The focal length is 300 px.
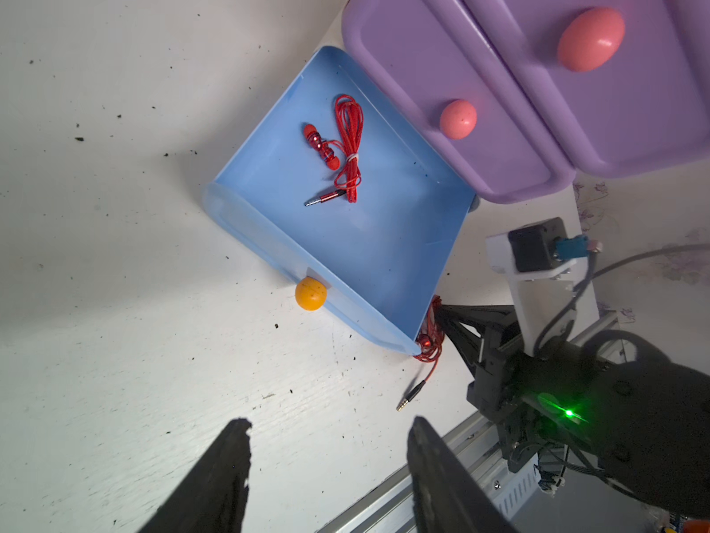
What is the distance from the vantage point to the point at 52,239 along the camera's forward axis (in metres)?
0.170

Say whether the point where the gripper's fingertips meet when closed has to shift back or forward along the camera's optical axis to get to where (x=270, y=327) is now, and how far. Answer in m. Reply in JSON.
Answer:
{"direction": "forward", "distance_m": 0.148}

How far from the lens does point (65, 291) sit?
0.171m

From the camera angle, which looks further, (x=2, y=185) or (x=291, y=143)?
(x=291, y=143)

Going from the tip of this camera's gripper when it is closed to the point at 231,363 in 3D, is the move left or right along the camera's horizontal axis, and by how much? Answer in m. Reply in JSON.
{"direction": "left", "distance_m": 0.088}

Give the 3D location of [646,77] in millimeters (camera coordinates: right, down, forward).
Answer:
(146, -89, 164)

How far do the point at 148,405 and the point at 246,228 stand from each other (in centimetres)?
13.0

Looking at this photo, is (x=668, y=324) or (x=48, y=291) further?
(x=668, y=324)

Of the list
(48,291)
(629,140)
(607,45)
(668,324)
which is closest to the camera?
(607,45)

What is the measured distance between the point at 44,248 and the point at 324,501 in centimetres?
27.4

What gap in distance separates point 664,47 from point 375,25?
0.472 ft

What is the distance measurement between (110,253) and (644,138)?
337mm

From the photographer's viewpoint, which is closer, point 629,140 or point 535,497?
point 629,140

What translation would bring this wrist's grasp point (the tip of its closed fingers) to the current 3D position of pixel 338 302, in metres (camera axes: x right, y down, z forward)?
(-0.006, -0.023, 0.140)

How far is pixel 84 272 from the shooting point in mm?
177

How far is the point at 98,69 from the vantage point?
0.623 feet

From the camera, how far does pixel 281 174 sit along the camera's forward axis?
259 mm

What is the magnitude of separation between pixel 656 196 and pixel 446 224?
1.646 ft

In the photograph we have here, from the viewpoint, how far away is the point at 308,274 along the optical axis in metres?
0.216

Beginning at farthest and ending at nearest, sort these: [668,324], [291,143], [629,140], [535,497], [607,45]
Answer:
[668,324] → [535,497] → [291,143] → [629,140] → [607,45]

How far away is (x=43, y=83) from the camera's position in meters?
0.173

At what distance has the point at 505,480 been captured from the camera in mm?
393

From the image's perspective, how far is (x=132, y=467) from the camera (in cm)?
18.4

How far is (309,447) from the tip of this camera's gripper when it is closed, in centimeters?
18.9

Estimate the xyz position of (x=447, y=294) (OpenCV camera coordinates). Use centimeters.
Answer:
(10.8, 3.2, 36.9)

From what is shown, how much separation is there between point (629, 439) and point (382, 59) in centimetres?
25.4

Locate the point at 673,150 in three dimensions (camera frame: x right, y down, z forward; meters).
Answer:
(0.181, -0.062, 0.187)
